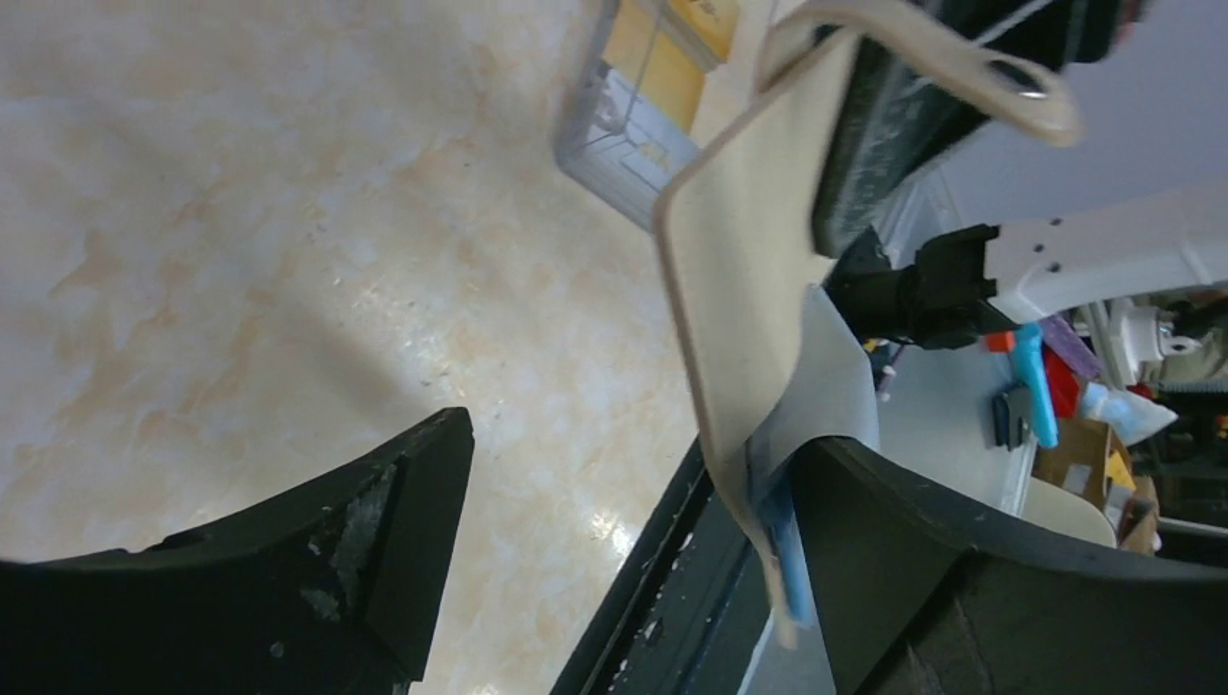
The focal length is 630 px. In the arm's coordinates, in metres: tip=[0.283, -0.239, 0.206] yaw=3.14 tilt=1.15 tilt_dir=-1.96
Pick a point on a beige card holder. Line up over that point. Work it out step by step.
Beige card holder: pixel (743, 264)
Where the gripper would land: (624, 428)
Error right in the image: about -0.014 m, ignoring height (the point only appears right of the landing spot because of the viewpoint)
Error up in the image: about 0.028 m
Image right, in the arm's axes = (cos(yaw), sin(yaw)) = (cos(3.14), sin(3.14)) = (-1.000, 0.002)
Image up, in the arm's axes = (-sin(yaw), cos(yaw)) = (-0.002, -1.000)
Move = error right * image right + error up * image up = -0.014 * (-1.000, 0.002) + 0.028 * (-0.002, -1.000) = (0.014, -0.028) m
Goal = tip + move = (0.283, -0.239) + (0.014, -0.028) = (0.297, -0.267) m
Length of the move = sqrt(0.014^2 + (-0.028)^2) = 0.031 m
Lined up to begin with (within 0.02 m)? 0.031 >= 0.02, so no
